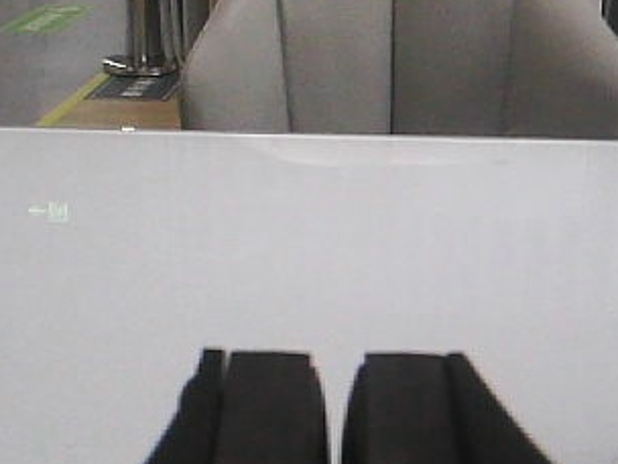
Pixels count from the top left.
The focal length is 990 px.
- depth from camera for pixel <425, 125>
(Unit: inches) Leave out the unit.
= 45.0
- Along the viewing direction, how far away is pixel <588, 298>? (Unit: inches) Leave out the unit.
= 23.4
- What distance is there between pixel <389, 314> and pixel <425, 125>? (Unit: inches) Leave out the unit.
= 23.4
- If I'm looking through this camera, how far away is pixel <360, 1>? (Unit: inches) Leave out the unit.
= 44.0
- Of pixel <399, 367> and pixel <222, 72>, which sits deeper in the scene?
= pixel <222, 72>
- what's the real distance pixel <391, 206> to pixel <360, 1>
(Unit: inches) Leave out the unit.
= 17.6
- Estimate the camera's range to pixel <389, 314>. (Unit: inches) Leave out the unit.
= 22.9
